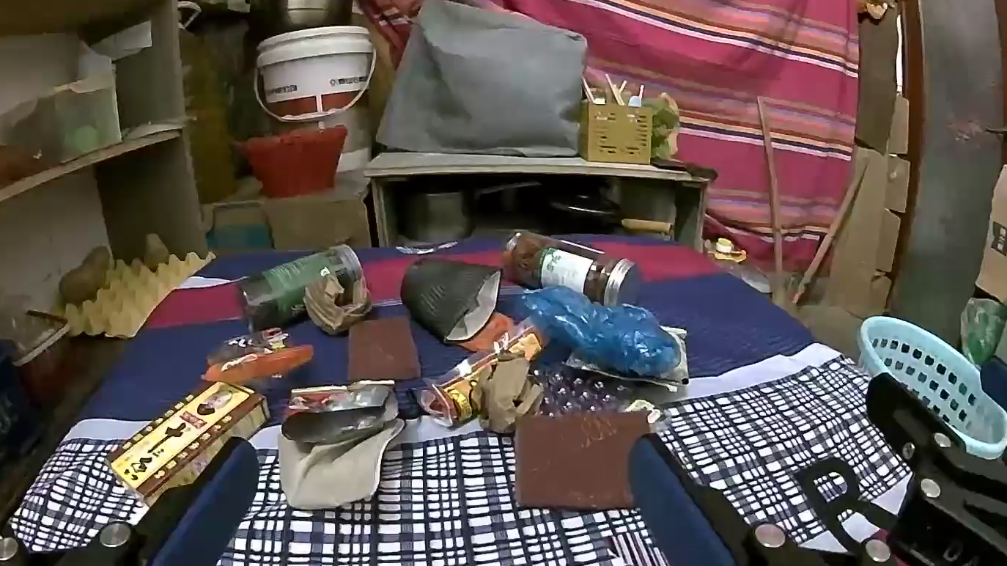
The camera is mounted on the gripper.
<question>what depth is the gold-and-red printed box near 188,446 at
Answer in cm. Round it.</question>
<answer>26</answer>
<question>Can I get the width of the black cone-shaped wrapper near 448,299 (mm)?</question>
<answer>88</answer>
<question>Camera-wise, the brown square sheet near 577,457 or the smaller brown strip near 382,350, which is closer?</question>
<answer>brown square sheet</answer>
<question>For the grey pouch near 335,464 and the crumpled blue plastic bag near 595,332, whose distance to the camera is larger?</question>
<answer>crumpled blue plastic bag</answer>
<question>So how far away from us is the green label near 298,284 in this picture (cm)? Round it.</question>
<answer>43</answer>
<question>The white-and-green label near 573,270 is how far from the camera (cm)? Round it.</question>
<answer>43</answer>
